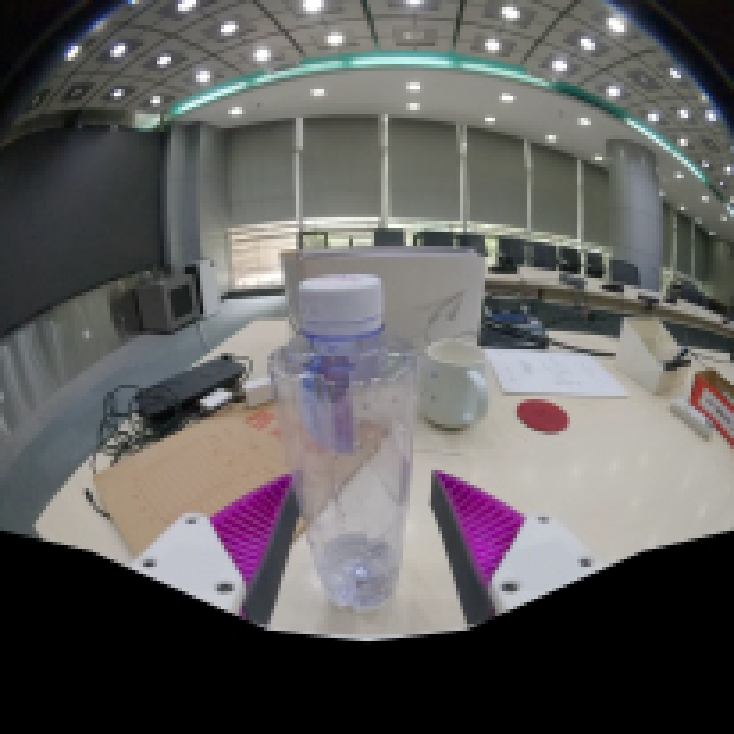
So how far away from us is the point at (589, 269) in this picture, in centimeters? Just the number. 483
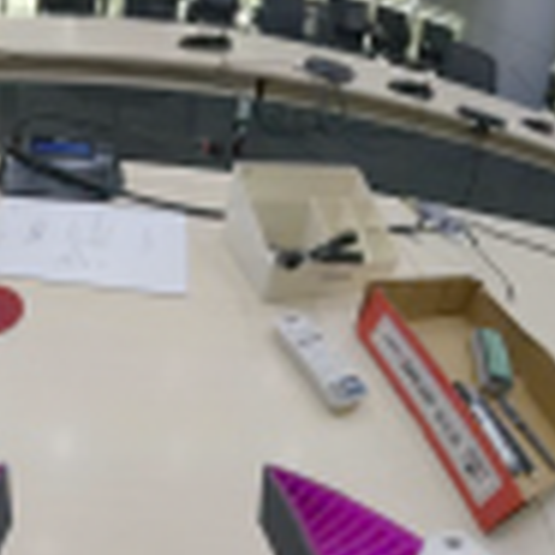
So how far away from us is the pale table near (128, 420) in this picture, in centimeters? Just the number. 48
